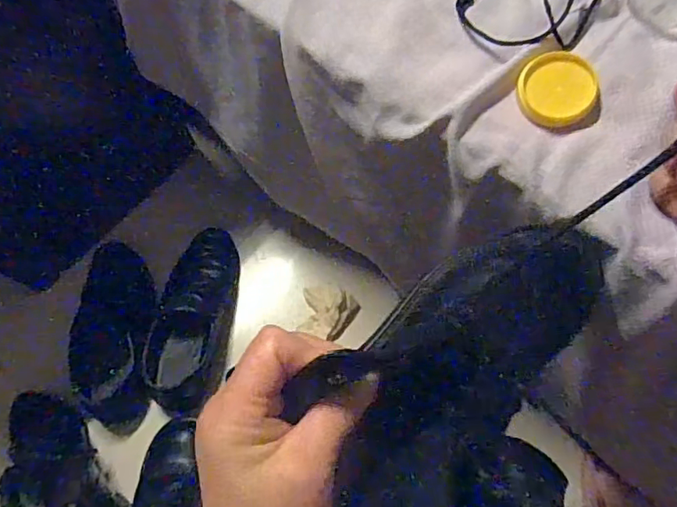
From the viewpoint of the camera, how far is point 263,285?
2.907ft

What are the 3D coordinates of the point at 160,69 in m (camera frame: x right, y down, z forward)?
(-0.225, -0.233, 0.656)

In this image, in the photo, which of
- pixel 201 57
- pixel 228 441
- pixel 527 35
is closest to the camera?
pixel 228 441

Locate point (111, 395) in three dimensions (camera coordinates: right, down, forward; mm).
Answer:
(-322, 198, 783)

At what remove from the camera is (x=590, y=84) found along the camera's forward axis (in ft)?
1.267

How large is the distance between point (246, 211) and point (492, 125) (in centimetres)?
54.5

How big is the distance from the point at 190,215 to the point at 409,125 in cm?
51.0

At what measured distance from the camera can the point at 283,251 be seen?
900 millimetres

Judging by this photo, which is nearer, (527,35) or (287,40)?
(527,35)

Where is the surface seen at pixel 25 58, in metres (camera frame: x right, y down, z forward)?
(-0.390, -0.243, 0.643)

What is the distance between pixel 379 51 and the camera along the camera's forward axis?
444mm

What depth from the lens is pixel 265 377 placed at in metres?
0.236

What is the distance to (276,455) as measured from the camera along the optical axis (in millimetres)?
234

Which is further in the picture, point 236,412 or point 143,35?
point 143,35

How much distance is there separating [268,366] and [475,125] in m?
0.270

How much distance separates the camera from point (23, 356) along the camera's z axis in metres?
0.707

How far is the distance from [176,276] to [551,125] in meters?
0.624

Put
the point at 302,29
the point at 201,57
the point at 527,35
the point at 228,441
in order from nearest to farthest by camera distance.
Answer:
the point at 228,441, the point at 527,35, the point at 302,29, the point at 201,57

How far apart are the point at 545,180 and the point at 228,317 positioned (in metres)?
0.592

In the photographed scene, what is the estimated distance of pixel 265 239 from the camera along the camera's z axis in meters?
0.897

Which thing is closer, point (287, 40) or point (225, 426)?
point (225, 426)

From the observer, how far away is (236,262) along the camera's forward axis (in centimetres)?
87.9

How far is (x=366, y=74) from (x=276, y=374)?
296 millimetres
